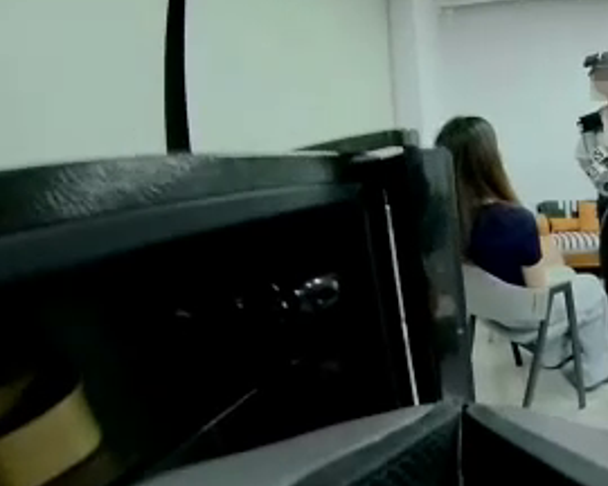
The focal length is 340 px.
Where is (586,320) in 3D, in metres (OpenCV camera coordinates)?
(1.113, 0.344, 1.034)

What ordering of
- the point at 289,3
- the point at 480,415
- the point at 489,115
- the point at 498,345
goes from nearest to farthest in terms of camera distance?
the point at 480,415 < the point at 289,3 < the point at 498,345 < the point at 489,115

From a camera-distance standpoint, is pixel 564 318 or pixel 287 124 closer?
pixel 564 318

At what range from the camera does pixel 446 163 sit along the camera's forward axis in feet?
0.827

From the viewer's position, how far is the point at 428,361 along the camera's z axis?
276 millimetres

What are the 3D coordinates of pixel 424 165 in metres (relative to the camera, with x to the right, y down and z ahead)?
(0.088, -0.061, 0.245)

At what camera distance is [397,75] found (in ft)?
7.778

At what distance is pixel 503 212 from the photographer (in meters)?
0.895

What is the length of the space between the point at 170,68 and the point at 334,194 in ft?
3.413

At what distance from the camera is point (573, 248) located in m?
2.210

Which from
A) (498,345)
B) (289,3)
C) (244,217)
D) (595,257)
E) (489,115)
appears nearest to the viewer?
(244,217)

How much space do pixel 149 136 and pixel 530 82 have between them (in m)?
3.245

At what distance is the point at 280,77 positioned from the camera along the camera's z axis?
141.9 centimetres

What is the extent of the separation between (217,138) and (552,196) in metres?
3.102

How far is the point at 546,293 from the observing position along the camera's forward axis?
2.986ft

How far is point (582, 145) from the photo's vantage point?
4.272 feet

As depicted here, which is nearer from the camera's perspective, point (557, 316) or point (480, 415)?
point (480, 415)

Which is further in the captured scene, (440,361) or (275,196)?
(440,361)

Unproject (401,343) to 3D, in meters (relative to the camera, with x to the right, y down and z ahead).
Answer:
(0.080, 0.089, 0.284)

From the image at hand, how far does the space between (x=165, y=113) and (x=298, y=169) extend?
1.008 metres

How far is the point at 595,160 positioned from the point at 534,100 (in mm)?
1873

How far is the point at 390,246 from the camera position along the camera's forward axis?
269 mm

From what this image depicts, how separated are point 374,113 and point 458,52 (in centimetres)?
165.0
